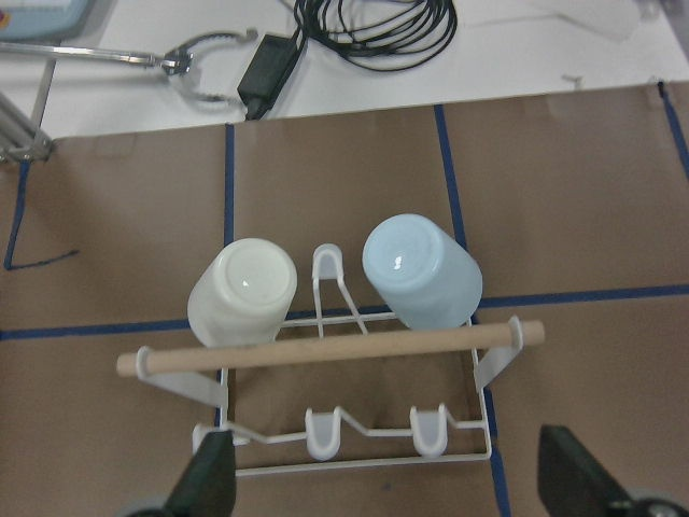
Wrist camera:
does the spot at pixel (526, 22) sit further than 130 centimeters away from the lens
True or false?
false
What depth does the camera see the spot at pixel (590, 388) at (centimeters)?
43.5 centimeters
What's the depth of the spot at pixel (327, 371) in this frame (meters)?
0.460 meters
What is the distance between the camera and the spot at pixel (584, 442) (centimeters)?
42.0 centimeters
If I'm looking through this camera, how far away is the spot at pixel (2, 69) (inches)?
29.2 inches
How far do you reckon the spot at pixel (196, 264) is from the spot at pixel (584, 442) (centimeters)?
39.5 centimeters
